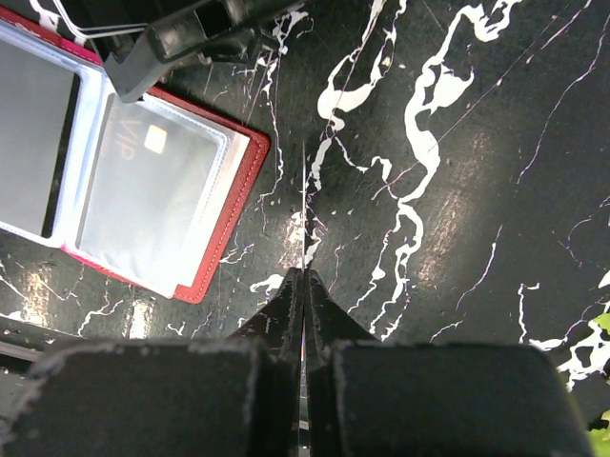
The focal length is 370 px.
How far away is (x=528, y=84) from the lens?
165 millimetres

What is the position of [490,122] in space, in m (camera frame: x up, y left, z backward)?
(0.051, -0.084, -0.172)

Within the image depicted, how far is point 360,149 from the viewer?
0.587 ft

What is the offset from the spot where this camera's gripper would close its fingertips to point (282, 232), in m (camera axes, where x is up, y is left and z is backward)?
(0.019, 0.012, -0.048)

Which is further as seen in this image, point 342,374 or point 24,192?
point 24,192

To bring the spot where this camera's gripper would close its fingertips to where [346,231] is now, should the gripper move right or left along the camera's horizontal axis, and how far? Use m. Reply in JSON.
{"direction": "right", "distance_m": 0.021}

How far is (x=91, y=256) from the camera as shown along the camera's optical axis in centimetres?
19.3

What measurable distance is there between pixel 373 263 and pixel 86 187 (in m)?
0.149

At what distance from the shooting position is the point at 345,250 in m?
0.200

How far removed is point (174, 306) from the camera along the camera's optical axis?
0.716ft

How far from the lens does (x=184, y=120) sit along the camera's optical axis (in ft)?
0.538

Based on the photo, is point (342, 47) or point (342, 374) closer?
point (342, 374)

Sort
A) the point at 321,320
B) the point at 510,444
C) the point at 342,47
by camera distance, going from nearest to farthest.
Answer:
the point at 510,444
the point at 321,320
the point at 342,47

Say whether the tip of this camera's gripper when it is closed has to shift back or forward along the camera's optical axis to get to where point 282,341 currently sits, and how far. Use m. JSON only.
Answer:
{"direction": "back", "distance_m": 0.069}

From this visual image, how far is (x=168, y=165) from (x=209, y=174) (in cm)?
2.0

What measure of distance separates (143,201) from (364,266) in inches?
4.63

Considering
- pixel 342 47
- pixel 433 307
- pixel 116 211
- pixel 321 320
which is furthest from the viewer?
pixel 433 307

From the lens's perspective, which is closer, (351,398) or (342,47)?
(351,398)

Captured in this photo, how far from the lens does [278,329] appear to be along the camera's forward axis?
0.286 feet

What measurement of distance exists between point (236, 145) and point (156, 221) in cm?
5.6

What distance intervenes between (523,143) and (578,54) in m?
0.041

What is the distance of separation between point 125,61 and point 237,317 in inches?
5.82

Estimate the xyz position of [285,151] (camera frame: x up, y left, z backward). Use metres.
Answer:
(0.039, 0.011, -0.180)

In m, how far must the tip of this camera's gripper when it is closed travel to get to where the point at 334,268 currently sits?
0.057

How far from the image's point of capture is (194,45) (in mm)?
93

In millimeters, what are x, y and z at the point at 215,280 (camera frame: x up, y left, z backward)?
(-27, 52, -210)

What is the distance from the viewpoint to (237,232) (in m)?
0.198
